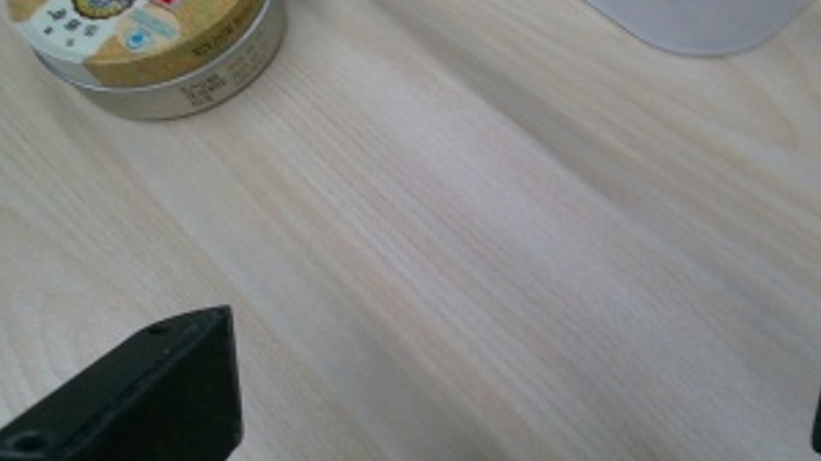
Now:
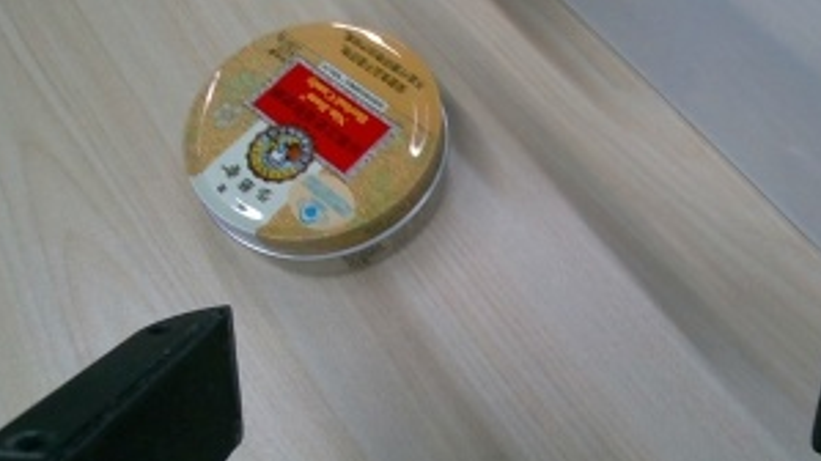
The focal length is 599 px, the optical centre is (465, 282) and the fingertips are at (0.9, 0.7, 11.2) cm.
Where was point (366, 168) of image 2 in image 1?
out of view
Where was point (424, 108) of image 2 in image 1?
out of view
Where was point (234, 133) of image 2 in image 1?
out of view
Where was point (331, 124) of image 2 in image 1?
out of view
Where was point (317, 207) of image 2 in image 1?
[143, 34]
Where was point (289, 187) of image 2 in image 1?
[115, 22]
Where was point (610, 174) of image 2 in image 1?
[441, 1]
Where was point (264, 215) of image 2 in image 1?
[92, 47]
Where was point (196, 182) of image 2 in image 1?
[23, 28]
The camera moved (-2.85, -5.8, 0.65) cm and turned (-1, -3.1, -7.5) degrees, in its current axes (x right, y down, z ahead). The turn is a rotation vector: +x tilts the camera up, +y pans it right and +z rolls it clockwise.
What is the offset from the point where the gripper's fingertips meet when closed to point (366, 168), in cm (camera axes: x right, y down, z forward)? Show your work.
Match in image 1: out of view, so can't triangulate
Depth by eye ≈ 15.3 cm
Right of the camera = (x - centre x) × depth / focal length = (366 - 465) × 15.3 / 599 = -2.5 cm
Down from the camera = (y - centre y) × depth / focal length = (168 - 282) × 15.3 / 599 = -2.9 cm
Offset = (right, down, depth) - fingertips = (-2.5, -2.9, 15.3) - (0.9, 0.7, 11.2) = (-3.4, -3.6, 4.1) cm
Is that point where the fingertips would close? no
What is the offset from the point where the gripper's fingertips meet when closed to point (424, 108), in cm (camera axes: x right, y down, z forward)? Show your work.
Match in image 1: out of view, so can't triangulate
Depth by eye ≈ 15.9 cm
Right of the camera = (x - centre x) × depth / focal length = (424 - 465) × 15.9 / 599 = -1.1 cm
Down from the camera = (y - centre y) × depth / focal length = (108 - 282) × 15.9 / 599 = -4.6 cm
Offset = (right, down, depth) - fingertips = (-1.1, -4.6, 15.9) - (0.9, 0.7, 11.2) = (-2.0, -5.3, 4.7) cm
Is that point where the fingertips would close? no
